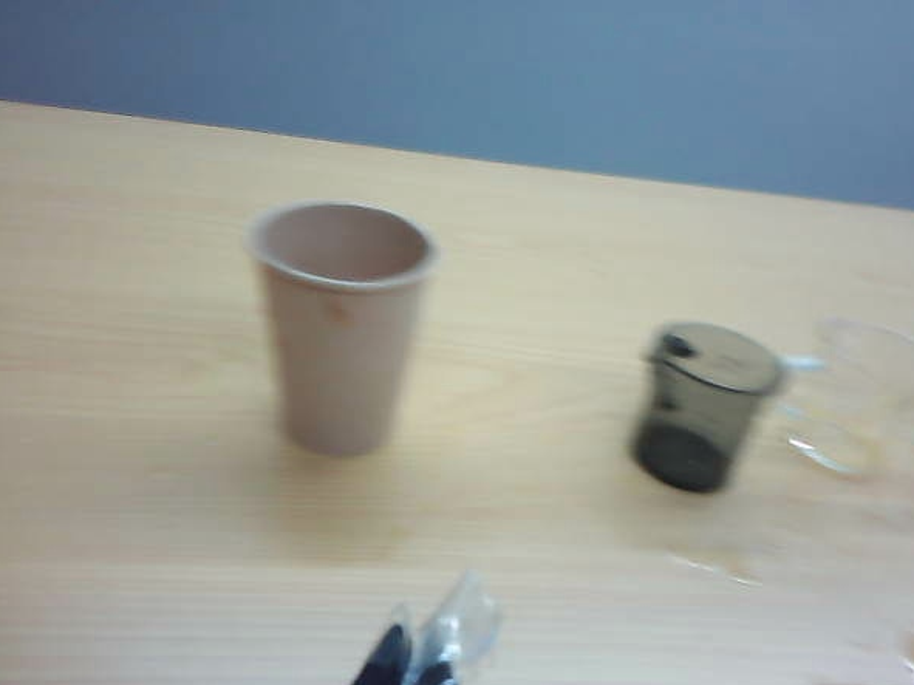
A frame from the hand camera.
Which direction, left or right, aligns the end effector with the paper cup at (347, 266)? left
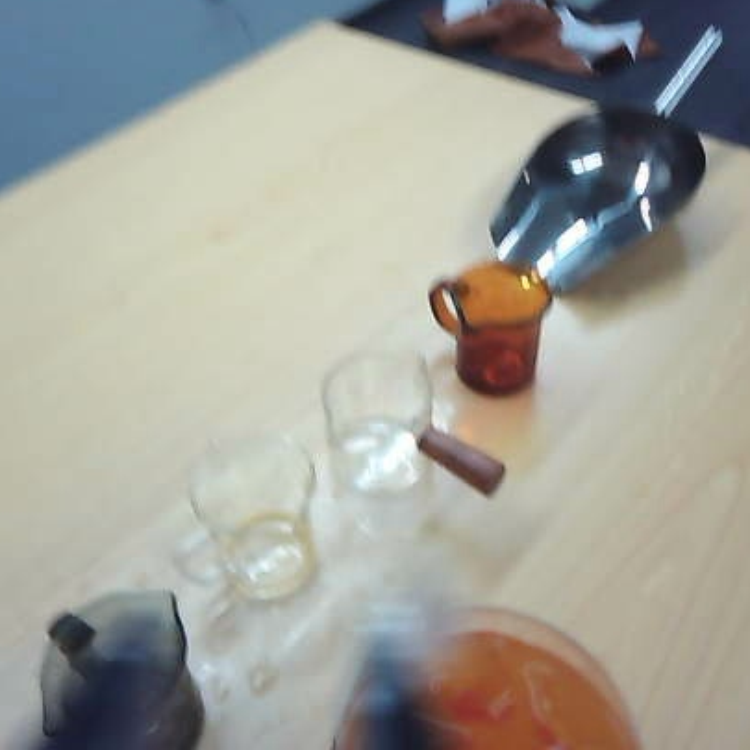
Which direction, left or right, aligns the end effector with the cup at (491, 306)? right
